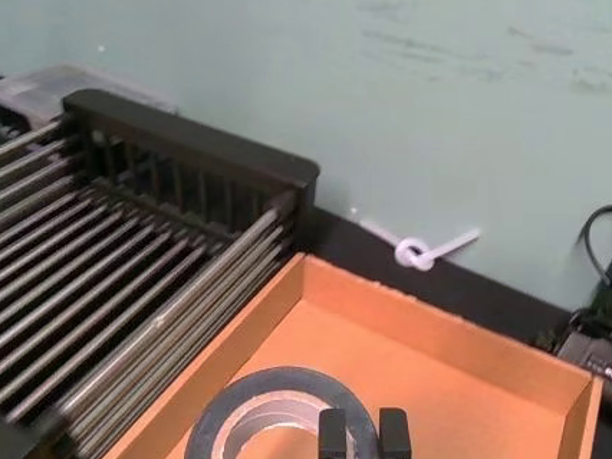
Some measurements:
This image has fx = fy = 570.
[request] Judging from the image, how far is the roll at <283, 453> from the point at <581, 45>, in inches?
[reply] 11.3
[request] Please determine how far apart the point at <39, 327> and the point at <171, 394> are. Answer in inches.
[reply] 5.0
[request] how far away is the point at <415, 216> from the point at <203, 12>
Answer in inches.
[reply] 9.4
